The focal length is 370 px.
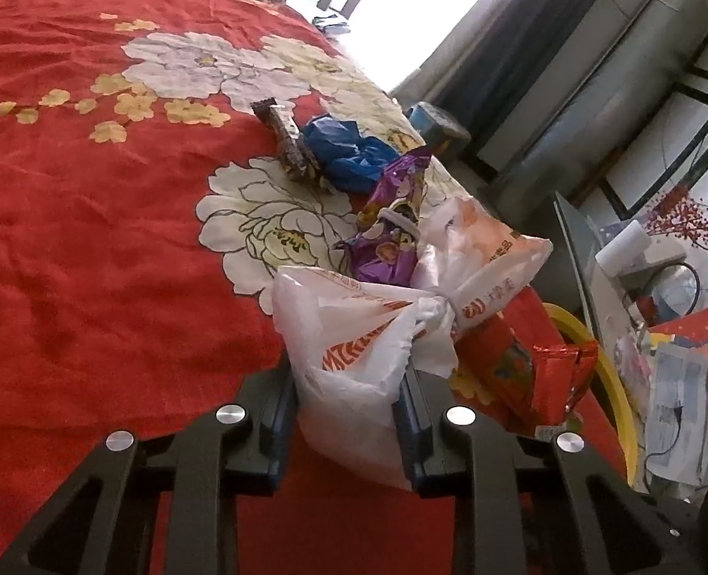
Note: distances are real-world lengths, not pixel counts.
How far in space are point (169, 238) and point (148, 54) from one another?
0.193m

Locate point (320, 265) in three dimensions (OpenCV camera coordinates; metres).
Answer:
(-0.016, -0.011, 0.183)

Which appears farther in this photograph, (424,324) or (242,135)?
(242,135)

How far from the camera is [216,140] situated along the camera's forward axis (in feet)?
0.642

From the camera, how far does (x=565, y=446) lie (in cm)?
6.8

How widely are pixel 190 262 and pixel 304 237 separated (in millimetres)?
63

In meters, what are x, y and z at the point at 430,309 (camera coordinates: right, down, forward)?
(0.029, 0.008, 0.138)

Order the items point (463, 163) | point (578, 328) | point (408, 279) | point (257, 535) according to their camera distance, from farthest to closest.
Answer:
point (463, 163)
point (578, 328)
point (408, 279)
point (257, 535)

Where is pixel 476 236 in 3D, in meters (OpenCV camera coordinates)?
(0.062, -0.025, 0.177)

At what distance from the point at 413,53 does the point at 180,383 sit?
8.421ft

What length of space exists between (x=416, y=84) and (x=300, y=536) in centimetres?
213.9

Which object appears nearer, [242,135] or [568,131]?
[242,135]

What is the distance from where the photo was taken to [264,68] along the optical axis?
28.6cm

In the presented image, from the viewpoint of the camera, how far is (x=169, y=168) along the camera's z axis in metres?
0.166

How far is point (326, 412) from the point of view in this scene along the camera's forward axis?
9.7cm

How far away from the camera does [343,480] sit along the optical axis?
124 millimetres

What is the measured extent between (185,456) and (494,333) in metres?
0.160

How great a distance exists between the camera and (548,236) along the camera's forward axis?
1142mm

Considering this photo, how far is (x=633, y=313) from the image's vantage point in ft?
2.950

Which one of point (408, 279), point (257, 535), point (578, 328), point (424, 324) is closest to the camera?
point (257, 535)

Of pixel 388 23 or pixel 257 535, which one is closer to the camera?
pixel 257 535

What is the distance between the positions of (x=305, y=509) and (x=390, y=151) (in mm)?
214

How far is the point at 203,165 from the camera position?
0.181 metres
